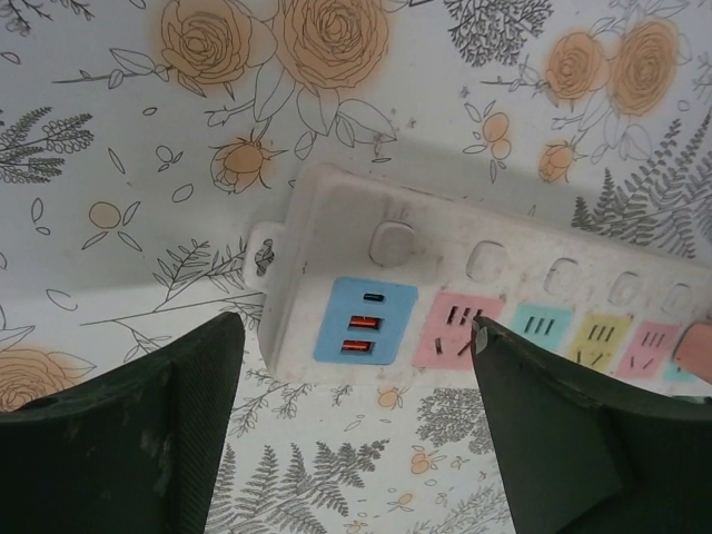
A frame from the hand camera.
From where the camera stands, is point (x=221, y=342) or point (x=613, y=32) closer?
point (x=221, y=342)
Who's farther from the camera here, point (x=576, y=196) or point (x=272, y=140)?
point (x=576, y=196)
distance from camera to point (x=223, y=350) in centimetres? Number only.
12.7
